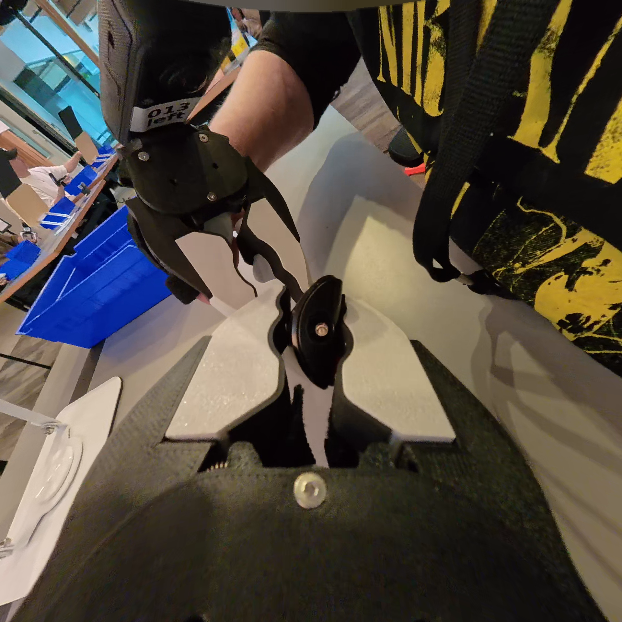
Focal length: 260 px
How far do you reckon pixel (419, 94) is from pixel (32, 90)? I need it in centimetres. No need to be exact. 781
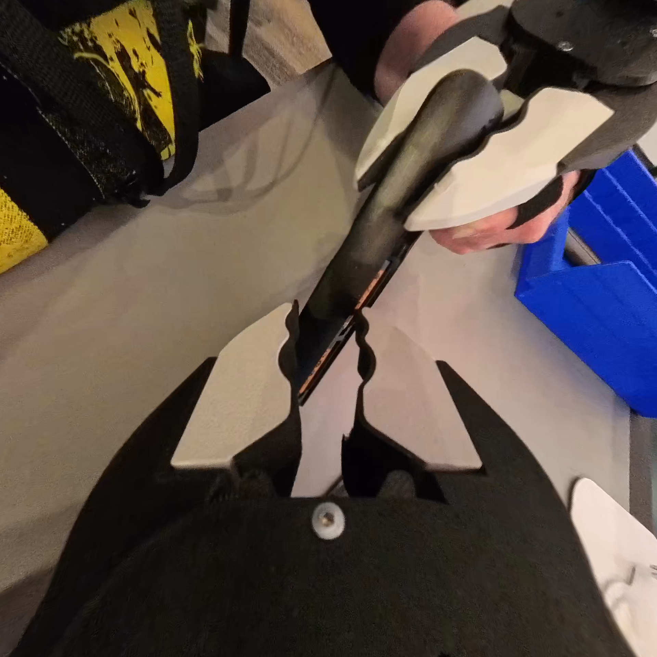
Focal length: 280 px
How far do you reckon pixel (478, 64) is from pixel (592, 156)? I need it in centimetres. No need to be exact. 6
